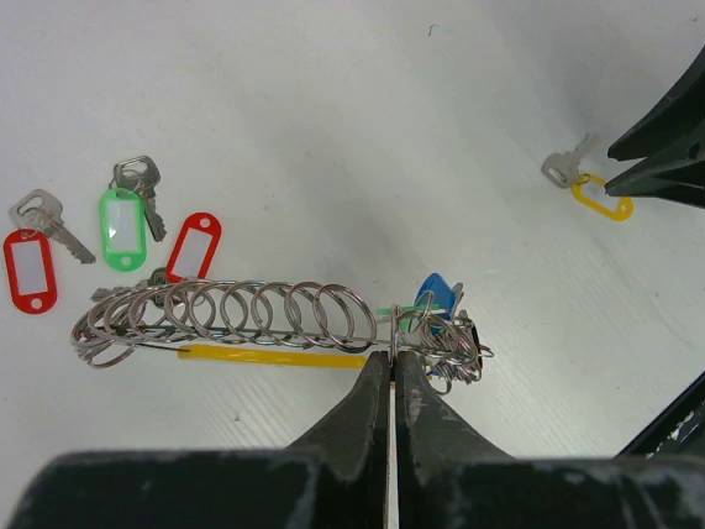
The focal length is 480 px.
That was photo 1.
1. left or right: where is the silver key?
right
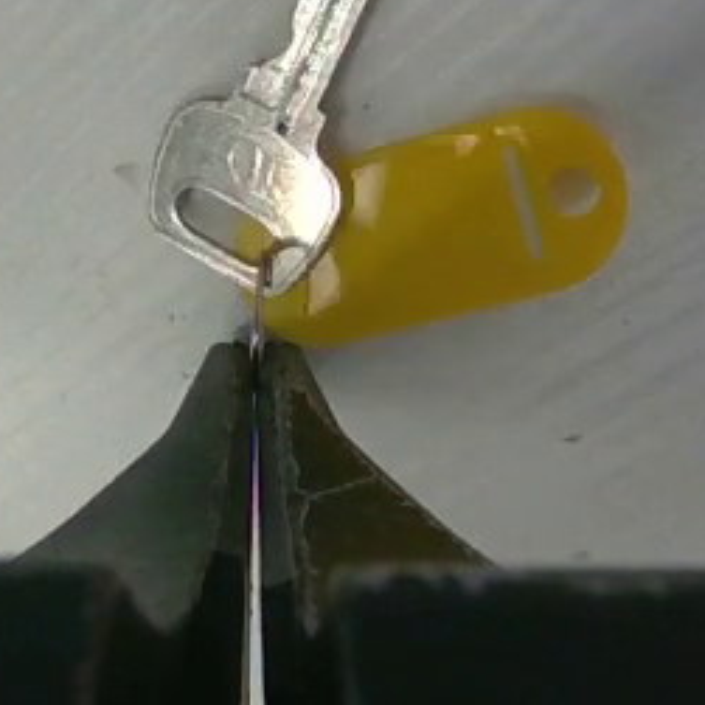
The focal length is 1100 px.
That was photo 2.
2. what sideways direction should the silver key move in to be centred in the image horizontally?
right
